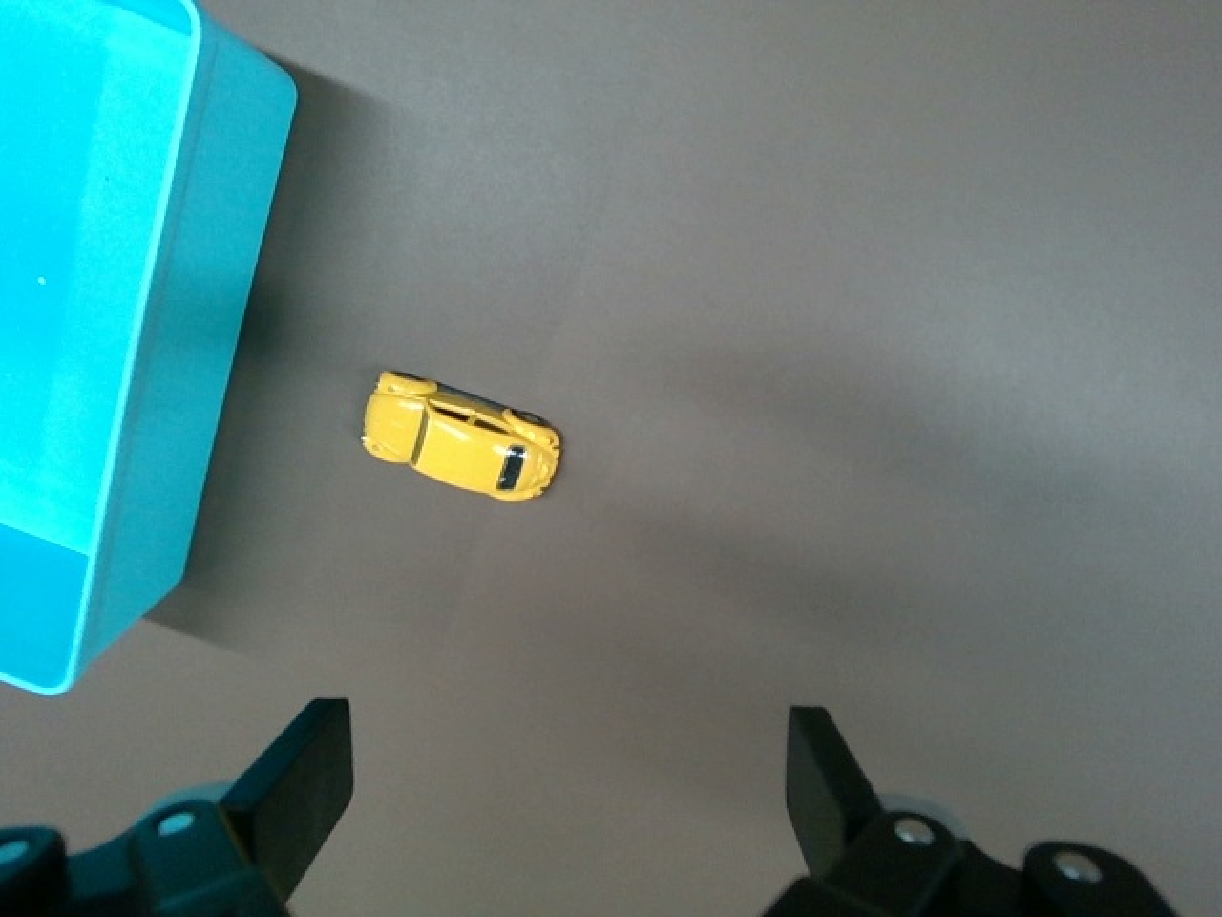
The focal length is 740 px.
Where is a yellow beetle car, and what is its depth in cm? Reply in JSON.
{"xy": [478, 444], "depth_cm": 37.8}
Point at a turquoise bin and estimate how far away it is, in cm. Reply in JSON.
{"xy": [142, 119], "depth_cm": 37.4}
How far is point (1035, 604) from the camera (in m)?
0.425
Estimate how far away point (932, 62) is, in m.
0.350
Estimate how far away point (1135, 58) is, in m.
0.346
